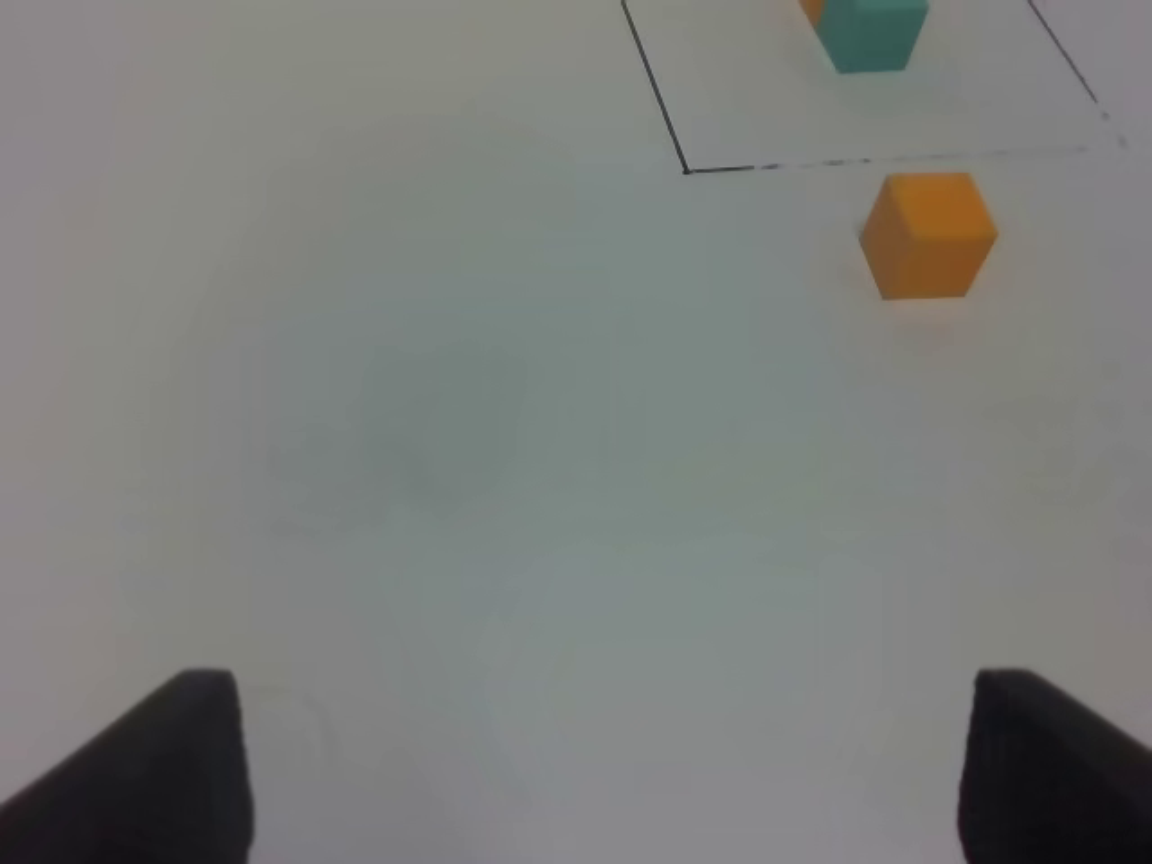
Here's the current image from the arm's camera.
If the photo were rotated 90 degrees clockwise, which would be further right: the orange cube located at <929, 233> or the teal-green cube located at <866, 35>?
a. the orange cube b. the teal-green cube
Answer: b
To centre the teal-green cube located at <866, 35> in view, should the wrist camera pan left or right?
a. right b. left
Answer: a
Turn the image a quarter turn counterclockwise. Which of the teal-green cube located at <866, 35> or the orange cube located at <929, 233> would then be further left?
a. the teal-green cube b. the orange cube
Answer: a
